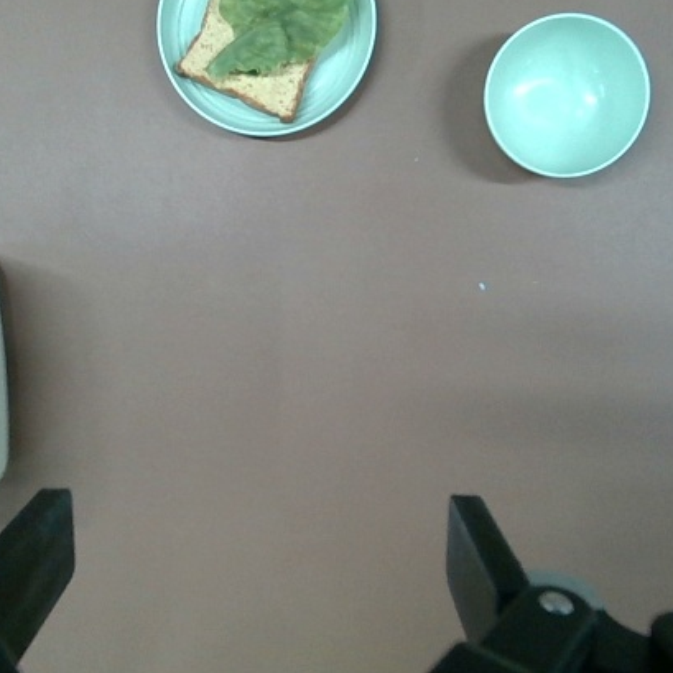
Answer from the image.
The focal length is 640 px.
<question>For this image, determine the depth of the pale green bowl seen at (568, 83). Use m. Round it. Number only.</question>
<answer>0.57</answer>
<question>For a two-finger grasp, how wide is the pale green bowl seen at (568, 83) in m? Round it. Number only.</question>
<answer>0.14</answer>
